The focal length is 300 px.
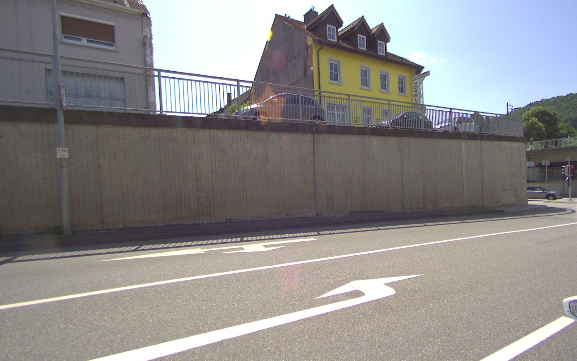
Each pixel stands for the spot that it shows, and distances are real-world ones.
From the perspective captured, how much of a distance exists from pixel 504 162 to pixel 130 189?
21540 mm

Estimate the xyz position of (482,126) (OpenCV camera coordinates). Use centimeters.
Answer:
(1163, -327, 1794)

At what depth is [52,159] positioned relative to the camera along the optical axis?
24.1ft

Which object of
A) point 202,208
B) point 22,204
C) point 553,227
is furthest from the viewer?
point 553,227

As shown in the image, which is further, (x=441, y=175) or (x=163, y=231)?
(x=441, y=175)

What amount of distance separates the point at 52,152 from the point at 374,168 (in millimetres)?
11136

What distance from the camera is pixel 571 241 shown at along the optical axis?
7832 mm

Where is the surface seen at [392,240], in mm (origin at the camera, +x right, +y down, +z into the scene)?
(2593, 1421, 7554)

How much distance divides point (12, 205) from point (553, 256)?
11969 millimetres

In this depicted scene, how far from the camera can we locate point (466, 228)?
31.8ft

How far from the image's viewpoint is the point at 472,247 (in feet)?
22.6

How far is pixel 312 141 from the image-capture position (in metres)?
11.3

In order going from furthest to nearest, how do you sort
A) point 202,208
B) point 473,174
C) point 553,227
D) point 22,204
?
point 473,174
point 553,227
point 202,208
point 22,204

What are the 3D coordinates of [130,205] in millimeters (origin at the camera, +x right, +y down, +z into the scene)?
(-4438, 604, 8184)

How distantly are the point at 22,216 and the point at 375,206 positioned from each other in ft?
38.8

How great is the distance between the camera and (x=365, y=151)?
12.8 m

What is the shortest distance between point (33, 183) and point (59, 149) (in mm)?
1034

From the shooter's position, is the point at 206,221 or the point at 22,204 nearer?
the point at 22,204

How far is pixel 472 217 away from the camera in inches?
513

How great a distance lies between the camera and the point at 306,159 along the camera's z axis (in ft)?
36.7

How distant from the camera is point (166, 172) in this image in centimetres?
865

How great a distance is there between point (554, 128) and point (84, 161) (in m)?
92.3

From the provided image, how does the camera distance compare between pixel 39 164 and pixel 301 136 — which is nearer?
pixel 39 164
